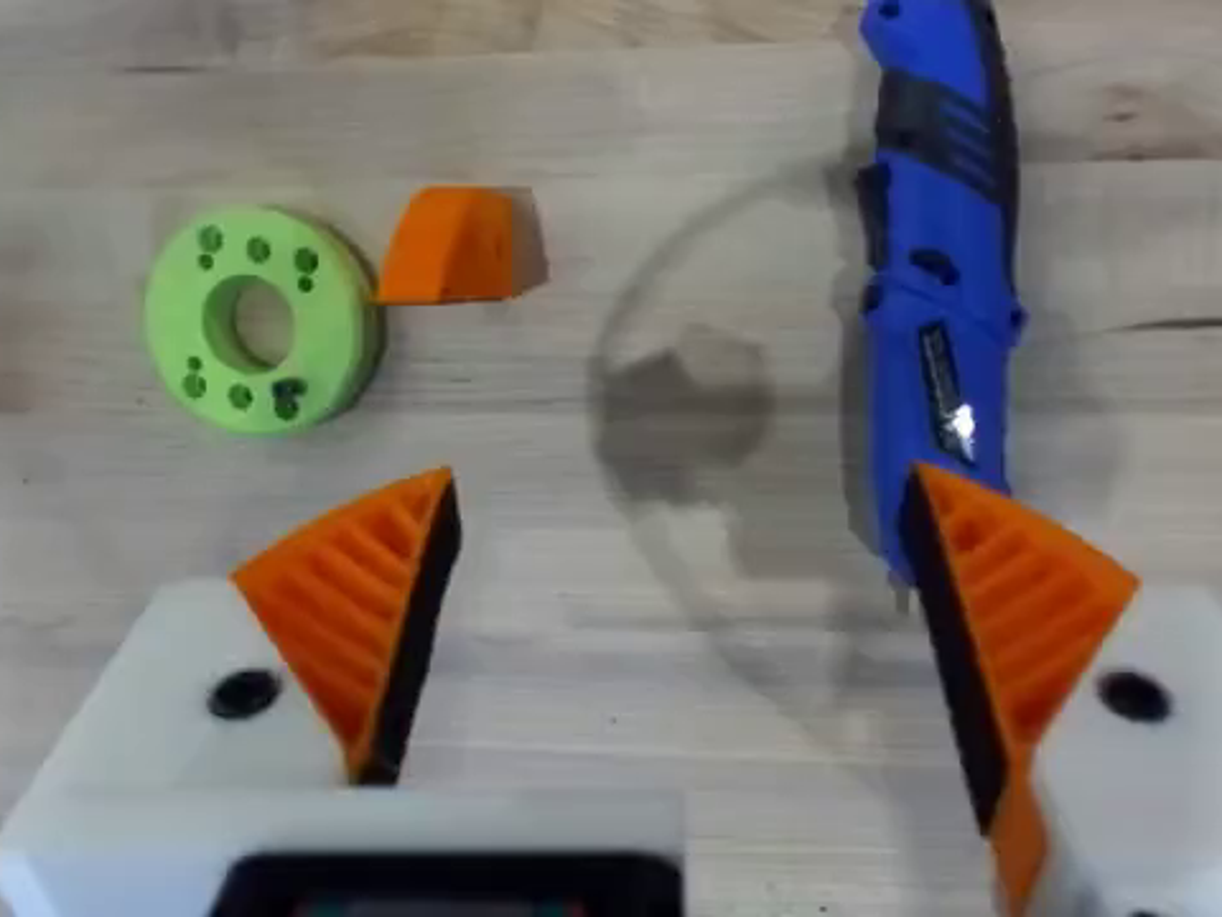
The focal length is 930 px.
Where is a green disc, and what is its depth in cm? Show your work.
Pixel: (250, 243)
Endpoints: (146, 322), (378, 322)
Size in pixels = 378 - 146 = 232 px
Physical size ≈ 9.1 cm
Depth = focal length * physical size / size in pixels = 930 * 9.1 / 232 = 36.5 cm
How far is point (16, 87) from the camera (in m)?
0.372
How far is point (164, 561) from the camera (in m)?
0.403
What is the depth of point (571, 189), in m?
0.357
